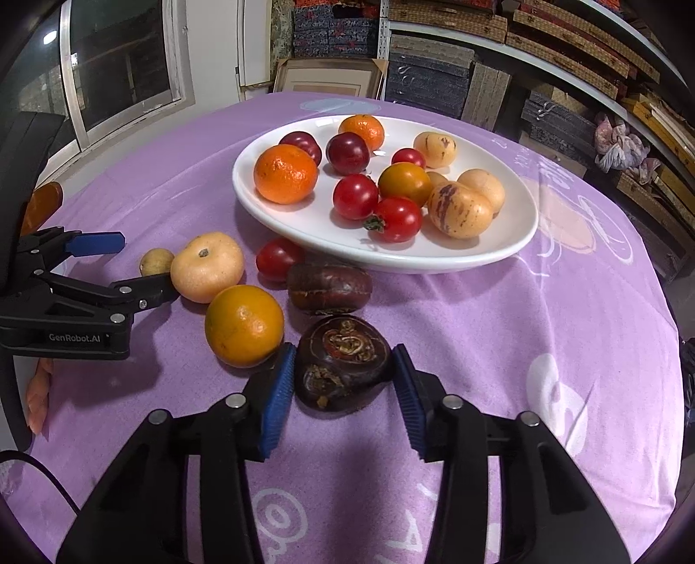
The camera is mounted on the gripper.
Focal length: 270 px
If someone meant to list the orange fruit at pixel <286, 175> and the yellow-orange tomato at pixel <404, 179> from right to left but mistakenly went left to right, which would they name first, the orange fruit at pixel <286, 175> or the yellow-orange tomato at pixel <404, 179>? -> the orange fruit
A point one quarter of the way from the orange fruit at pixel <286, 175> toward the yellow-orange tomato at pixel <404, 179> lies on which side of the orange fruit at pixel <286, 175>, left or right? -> right
